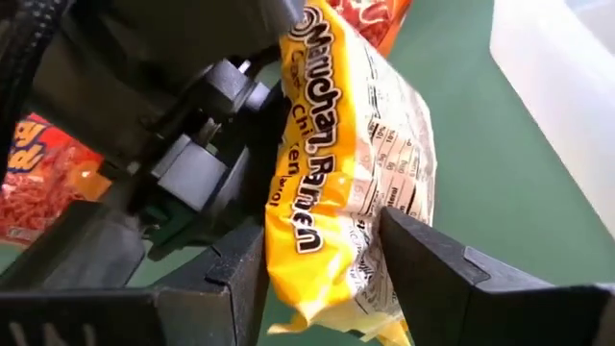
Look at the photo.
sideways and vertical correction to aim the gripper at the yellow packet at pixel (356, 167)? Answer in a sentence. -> Shift 0 inches to the right and 1 inch up.
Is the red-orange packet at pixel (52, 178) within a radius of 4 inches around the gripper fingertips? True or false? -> false
